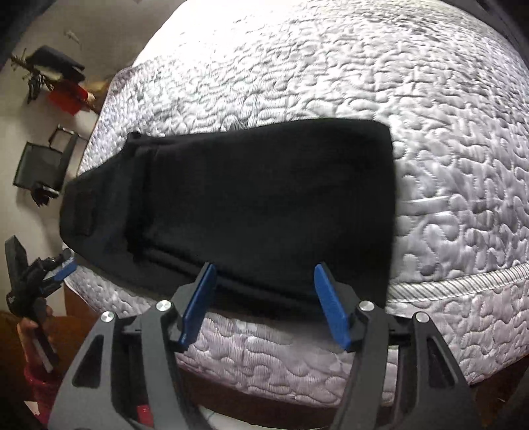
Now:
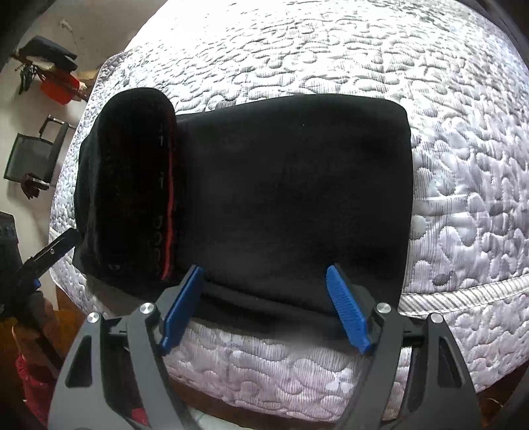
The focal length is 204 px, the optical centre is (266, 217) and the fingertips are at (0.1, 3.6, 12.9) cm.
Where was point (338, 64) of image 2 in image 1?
[335, 86]
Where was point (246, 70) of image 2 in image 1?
[255, 92]
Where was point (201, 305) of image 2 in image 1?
[218, 298]
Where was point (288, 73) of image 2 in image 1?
[292, 96]
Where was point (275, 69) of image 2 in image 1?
[281, 91]
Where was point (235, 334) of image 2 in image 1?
[249, 322]
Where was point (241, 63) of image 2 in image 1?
[250, 85]
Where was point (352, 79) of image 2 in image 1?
[347, 100]
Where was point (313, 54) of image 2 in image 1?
[313, 77]
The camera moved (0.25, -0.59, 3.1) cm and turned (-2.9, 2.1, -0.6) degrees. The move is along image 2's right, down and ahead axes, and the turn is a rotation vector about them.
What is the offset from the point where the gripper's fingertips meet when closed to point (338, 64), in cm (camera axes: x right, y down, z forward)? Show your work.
Same point in image 1: (335, 86)
Lens distortion: too large to triangulate
Depth by eye ≈ 14.4 cm
Right of the camera ≈ 6.9 cm
Down from the camera ≈ -14.6 cm
Offset = (right, down, depth) − fingertips = (6.9, -14.6, 14.4) − (0.1, 3.6, 12.9) = (6.8, -18.2, 1.5) cm
Between the fingers? no
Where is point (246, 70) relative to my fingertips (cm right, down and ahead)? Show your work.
Same point in image 1: (255, 92)
Lens distortion: too large to triangulate
Depth by eye ≈ 17.7 cm
Right of the camera ≈ -2.2 cm
Down from the camera ≈ -15.8 cm
Offset = (right, down, depth) − fingertips = (-2.2, -15.8, 17.7) − (0.1, 3.6, 12.9) = (-2.3, -19.4, 4.8) cm
Between the fingers? no
